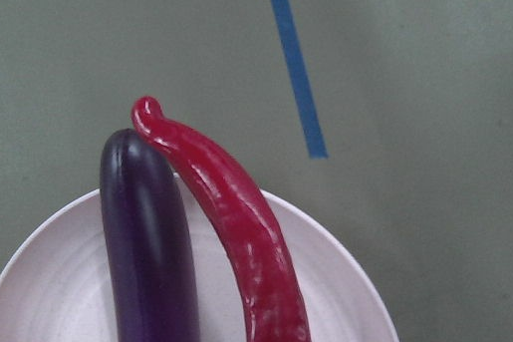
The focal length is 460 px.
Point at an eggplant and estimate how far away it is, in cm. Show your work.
Pixel: (147, 239)
Edges: (113, 297), (194, 288)
Size in pixels = √((194 - 113)² + (297 - 288)²) = 81 px
Physical size ≈ 3.8 cm
Depth = focal length · physical size / size in pixels = 460 · 3.8 / 81 = 21.6 cm
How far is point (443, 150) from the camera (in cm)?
24.8
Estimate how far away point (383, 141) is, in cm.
25.3
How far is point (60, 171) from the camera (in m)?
0.276
